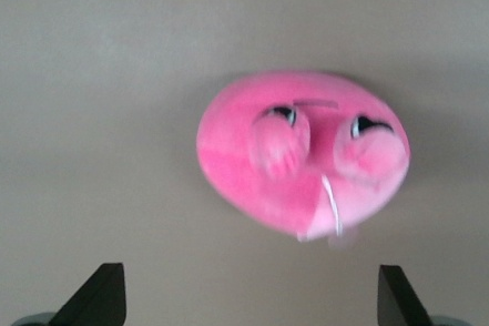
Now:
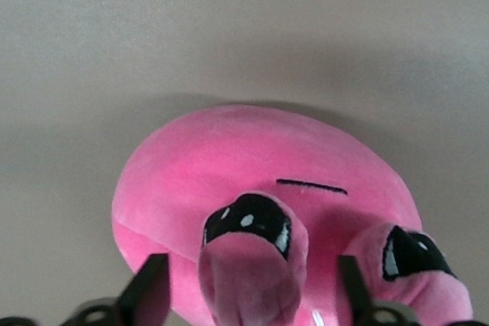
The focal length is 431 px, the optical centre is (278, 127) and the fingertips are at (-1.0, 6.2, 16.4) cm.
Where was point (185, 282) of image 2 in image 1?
[244, 176]
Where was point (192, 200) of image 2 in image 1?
[243, 119]
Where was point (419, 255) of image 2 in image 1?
[370, 125]
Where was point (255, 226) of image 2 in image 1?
[275, 114]
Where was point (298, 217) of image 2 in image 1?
[305, 119]
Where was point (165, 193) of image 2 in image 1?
[227, 120]
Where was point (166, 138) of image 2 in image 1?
[226, 92]
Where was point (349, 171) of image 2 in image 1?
[341, 94]
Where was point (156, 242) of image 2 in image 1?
[225, 153]
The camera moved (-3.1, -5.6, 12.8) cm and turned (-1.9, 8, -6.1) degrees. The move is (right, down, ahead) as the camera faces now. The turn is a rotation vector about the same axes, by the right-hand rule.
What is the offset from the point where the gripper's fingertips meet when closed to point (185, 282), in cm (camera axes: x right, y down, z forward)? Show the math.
In image 1: (244, 176)
Lens distortion: small
With the camera's turn undone = (244, 176) rotated by (1.9, -8, 6.1) degrees = (178, 155)
Parallax in y = 155 − 282 = -127 px
Pixels from centre = 155 − 127 = 28 px
Depth = (focal length × move down − pixels from centre × move ahead) / parallax = (431 × (-5.6) − 28 × 12.8) / (-127) = (-2413.6 − 358.4) / (-127) = -2772 / (-127) = 21.8 cm
Right of the camera = (x − centre x) × depth / focal length = (185 − 278) × 21.8 / 431 = -4.7 cm
Down from the camera = (y − centre y) × depth / focal length = (282 − 127) × 21.8 / 431 = 7.8 cm
From the fingertips = (right, down, depth) − fingertips = (-4.7, 7.8, 21.8) − (-1.0, 6.2, 16.4) = (-3.7, 1.6, 5.4) cm
Would closing now pinch that exact spot? no
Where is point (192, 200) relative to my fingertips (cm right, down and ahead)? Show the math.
In image 1: (243, 119)
Lens distortion: small
With the camera's turn undone = (243, 119) rotated by (1.9, -8, 6.1) degrees = (183, 97)
Parallax in y = 97 − 200 = -103 px
Pixels from centre = 97 − 127 = -30 px
Depth = (focal length × move down − pixels from centre × move ahead) / parallax = (431 × (-5.6) − (-30) × 12.8) / (-103) = (-2413.6 − (-384)) / (-103) = -2029.6 / (-103) = 19.7 cm
Right of the camera = (x − centre x) × depth / focal length = (192 − 278) × 19.7 / 431 = -3.9 cm
Down from the camera = (y − centre y) × depth / focal length = (200 − 127) × 19.7 / 431 = 3.3 cm
From the fingertips = (right, down, depth) − fingertips = (-3.9, 3.3, 19.7) − (-1.0, 6.2, 16.4) = (-2.9, -2.9, 3.3) cm
Would closing now pinch that exact spot? no
